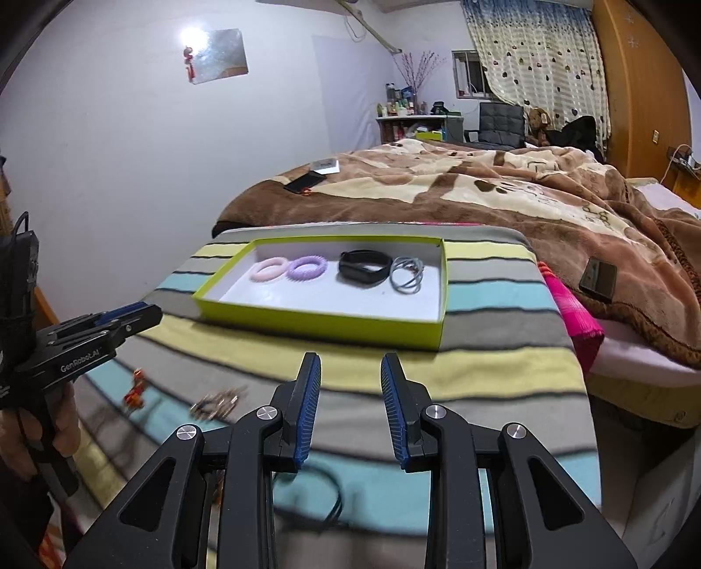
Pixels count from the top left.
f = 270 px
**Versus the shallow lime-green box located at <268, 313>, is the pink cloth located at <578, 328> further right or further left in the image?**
right

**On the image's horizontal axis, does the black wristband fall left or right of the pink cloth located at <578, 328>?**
left

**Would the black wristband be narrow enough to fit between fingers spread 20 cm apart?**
yes

